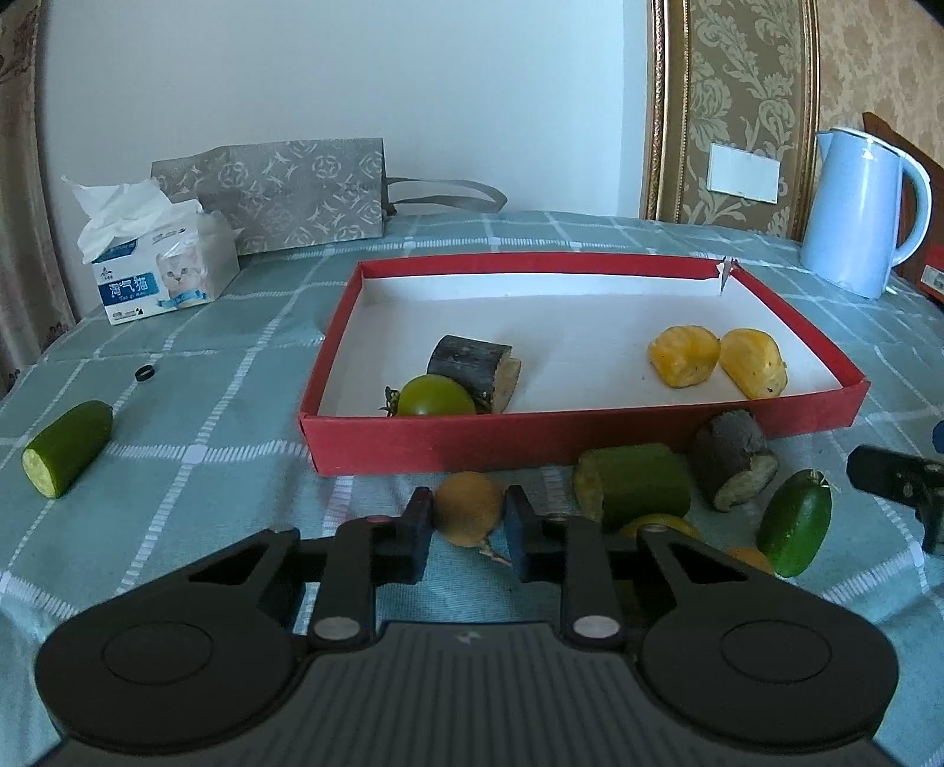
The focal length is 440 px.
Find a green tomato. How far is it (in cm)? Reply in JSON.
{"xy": [428, 395], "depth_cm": 18.2}
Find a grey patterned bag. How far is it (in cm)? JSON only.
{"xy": [283, 195], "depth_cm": 43.3}
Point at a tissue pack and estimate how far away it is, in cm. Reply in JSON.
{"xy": [182, 265], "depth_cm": 32.9}
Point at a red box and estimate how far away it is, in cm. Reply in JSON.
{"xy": [365, 443], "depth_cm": 17.7}
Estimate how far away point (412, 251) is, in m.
0.446
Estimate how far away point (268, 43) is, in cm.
54.1
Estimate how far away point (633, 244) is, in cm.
48.1
